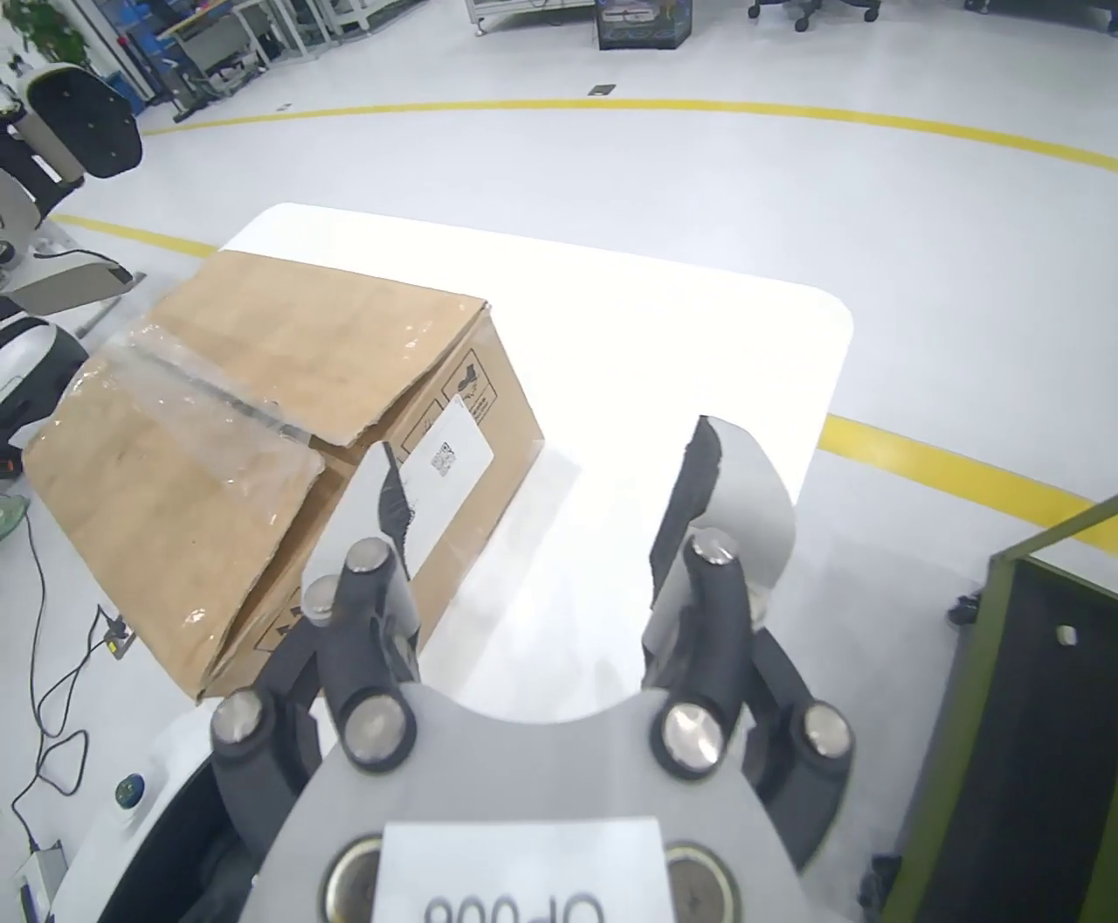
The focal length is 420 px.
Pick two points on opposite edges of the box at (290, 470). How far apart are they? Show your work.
True size ≈ 24.9 cm
Opposite edges: (122, 611), (487, 307)
Apparent size = √((487 − 122)² + (611 − 307)²) = 475 px
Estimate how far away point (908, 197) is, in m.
1.22
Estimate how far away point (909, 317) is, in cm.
102.3
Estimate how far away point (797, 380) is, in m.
0.35
